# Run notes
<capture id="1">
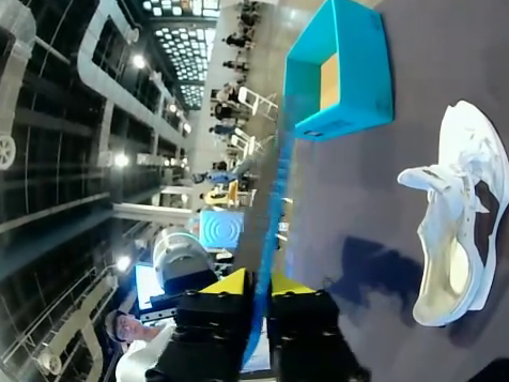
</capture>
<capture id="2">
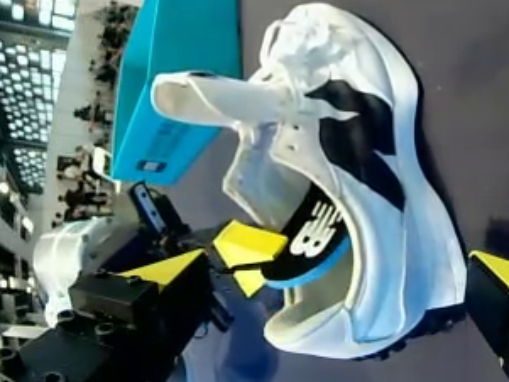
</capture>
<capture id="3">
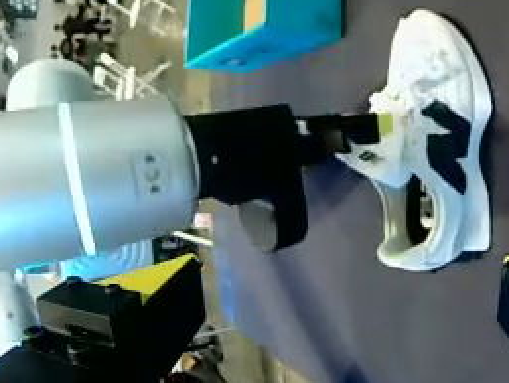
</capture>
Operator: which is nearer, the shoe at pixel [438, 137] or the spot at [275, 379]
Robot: shoe at pixel [438, 137]
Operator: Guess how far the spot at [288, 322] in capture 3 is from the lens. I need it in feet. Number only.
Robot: 2.7
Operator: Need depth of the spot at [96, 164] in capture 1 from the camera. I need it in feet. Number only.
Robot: 15.8
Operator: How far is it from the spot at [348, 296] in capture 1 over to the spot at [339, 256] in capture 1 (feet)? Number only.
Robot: 0.4
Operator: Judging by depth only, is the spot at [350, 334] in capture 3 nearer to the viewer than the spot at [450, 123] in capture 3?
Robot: no
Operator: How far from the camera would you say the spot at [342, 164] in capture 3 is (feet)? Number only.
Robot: 2.1
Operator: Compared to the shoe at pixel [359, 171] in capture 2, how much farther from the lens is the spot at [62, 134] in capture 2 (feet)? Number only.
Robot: 21.5
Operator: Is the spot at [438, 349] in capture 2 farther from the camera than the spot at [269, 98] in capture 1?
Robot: no
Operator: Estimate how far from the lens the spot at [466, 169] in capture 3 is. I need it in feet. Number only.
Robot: 1.3
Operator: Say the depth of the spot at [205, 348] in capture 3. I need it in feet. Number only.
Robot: 13.1
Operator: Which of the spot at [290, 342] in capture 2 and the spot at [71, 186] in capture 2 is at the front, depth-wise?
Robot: spot at [290, 342] in capture 2
